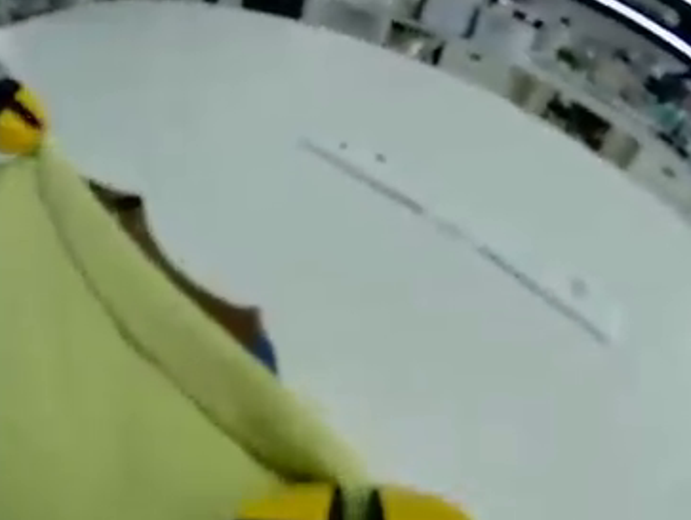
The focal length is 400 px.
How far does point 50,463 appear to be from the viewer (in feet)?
0.335

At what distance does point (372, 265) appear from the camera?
0.790 ft

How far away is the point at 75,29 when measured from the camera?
714 millimetres

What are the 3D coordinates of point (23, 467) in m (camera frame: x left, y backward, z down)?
(0.121, -0.097, 0.073)

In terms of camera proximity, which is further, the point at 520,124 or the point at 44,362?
the point at 520,124

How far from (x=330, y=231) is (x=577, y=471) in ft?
0.670

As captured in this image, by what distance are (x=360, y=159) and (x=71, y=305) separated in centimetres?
26.3

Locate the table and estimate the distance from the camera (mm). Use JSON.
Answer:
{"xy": [526, 433], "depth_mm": 171}

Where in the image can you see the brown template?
(217,317)

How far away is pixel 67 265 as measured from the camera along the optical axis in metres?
0.171

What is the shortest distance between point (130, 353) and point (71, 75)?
0.516 m

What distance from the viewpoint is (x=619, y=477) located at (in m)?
0.156

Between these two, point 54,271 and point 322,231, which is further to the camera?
point 322,231

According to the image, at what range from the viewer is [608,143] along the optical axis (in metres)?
3.795

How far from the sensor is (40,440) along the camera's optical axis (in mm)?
107

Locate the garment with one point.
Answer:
(8, 416)

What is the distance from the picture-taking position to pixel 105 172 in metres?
0.256

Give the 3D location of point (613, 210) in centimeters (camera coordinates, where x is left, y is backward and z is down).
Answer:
(-37.2, -46.4, -7.8)

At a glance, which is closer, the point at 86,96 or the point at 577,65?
the point at 86,96

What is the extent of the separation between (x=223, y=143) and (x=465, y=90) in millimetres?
589
